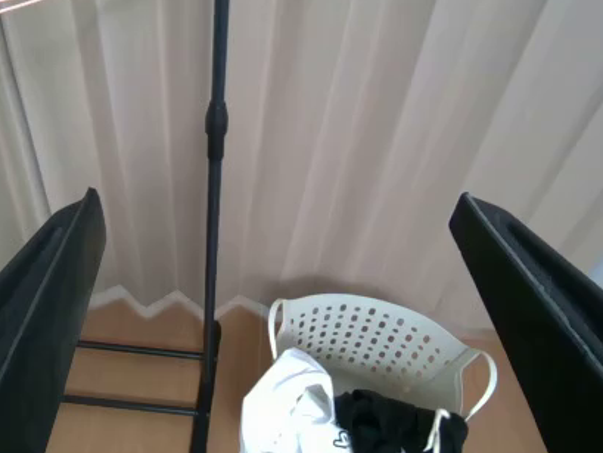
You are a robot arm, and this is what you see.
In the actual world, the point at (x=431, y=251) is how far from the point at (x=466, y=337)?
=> 0.41 m
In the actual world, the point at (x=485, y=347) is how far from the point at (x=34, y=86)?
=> 1.44 m
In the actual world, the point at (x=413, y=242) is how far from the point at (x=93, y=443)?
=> 0.96 m
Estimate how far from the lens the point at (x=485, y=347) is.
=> 1.56 m
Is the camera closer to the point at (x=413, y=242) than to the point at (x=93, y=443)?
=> no
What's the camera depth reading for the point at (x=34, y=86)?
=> 0.90 m
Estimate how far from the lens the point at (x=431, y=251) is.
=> 1.33 m
